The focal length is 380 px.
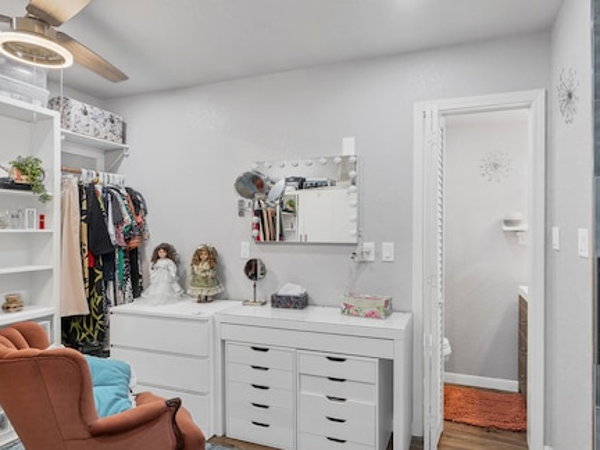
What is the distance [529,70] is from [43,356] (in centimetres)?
280

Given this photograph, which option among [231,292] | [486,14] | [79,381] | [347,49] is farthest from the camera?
[231,292]

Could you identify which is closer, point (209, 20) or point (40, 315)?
point (209, 20)

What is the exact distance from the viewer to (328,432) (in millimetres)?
2191

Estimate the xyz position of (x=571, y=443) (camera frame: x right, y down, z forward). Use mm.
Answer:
(1332, 1070, 1725)

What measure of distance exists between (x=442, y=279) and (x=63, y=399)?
2.13 m

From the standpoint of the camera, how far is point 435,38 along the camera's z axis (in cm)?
229

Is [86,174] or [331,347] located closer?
[331,347]

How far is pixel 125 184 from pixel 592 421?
3610 mm

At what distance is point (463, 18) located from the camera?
2068mm

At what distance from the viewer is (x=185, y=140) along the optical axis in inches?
128

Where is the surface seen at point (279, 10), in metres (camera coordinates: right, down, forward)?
(-0.10, -1.17, 2.09)

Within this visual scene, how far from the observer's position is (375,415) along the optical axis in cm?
208

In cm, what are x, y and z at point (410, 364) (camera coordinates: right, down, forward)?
(74, 92, 242)

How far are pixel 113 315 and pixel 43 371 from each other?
4.88 feet

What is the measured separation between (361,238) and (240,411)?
1.38 meters

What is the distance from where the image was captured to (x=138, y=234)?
3.25 meters

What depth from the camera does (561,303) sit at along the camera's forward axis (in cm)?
189

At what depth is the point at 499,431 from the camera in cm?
243

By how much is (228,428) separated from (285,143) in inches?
79.0

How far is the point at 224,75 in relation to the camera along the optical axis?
2.99 meters

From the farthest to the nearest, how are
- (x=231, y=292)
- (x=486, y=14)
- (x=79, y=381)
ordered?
1. (x=231, y=292)
2. (x=486, y=14)
3. (x=79, y=381)

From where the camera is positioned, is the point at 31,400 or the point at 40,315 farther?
the point at 40,315
